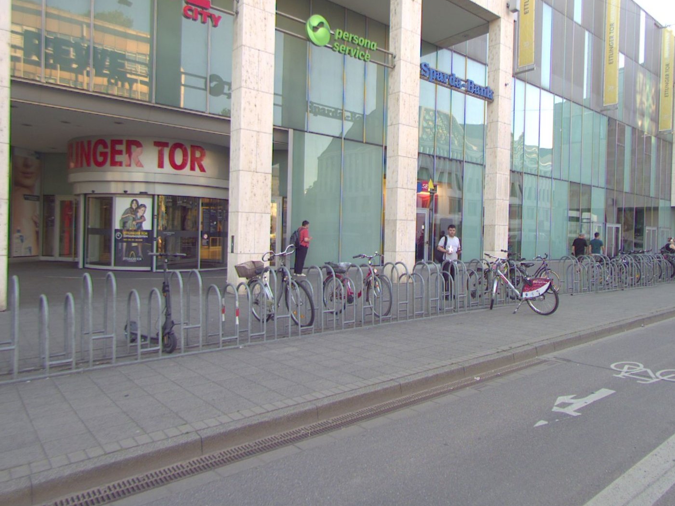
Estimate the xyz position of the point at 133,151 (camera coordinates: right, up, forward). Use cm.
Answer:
(-631, 304, 1492)

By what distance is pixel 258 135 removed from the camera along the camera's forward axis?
11062 mm

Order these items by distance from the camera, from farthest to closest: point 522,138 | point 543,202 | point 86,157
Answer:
point 543,202, point 522,138, point 86,157

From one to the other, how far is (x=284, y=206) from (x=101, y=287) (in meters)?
7.24

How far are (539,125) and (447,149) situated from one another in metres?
7.98

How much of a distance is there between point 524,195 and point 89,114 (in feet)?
65.0

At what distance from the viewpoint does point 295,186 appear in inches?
617

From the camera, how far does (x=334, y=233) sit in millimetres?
16721

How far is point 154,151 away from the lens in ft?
49.4

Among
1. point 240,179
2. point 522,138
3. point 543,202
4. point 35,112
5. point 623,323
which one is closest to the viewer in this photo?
point 623,323

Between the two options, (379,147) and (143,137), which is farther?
(379,147)

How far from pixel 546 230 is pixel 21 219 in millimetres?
24486

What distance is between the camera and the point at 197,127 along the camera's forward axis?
45.9 ft

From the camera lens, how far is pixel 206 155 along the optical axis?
15.8 m

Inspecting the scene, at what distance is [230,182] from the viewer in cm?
1113

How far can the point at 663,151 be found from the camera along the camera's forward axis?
3879 centimetres

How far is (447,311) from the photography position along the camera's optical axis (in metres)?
9.24

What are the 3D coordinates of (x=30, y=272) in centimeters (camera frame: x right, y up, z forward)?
(-880, -52, 1405)

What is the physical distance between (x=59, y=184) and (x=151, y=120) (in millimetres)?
8463

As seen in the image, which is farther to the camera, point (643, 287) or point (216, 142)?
point (216, 142)

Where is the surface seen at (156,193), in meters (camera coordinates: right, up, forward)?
(-5.77, 1.83, 15.40)

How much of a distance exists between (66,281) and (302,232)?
6.44 m

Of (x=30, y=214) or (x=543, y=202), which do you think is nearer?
(x=30, y=214)
